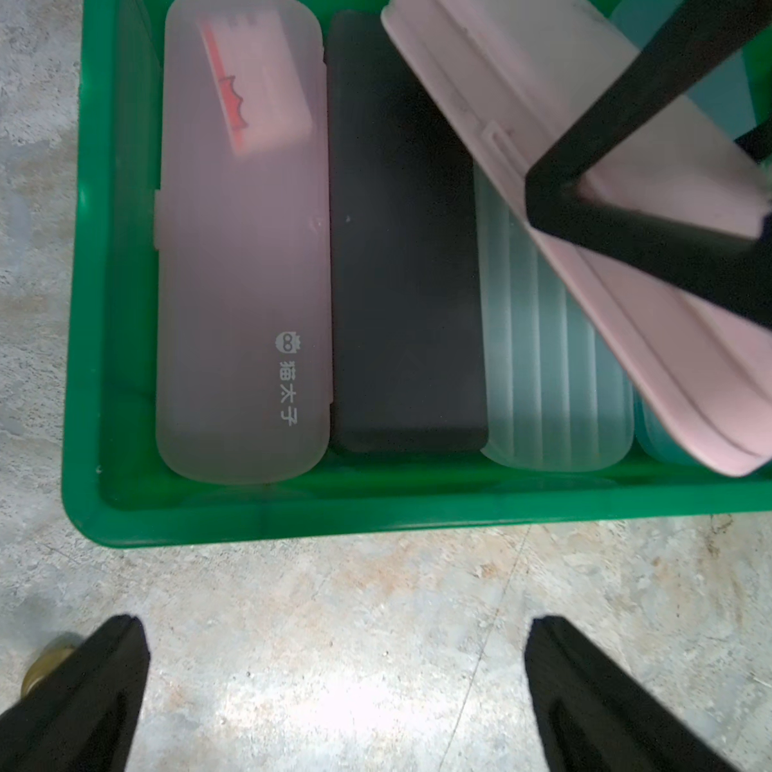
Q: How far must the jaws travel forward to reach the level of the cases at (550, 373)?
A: 4.8 in
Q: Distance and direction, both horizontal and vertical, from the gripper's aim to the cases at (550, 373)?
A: 3.9 in right, then 0.1 in up
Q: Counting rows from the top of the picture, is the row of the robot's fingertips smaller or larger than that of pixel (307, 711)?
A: smaller
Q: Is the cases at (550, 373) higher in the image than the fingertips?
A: yes
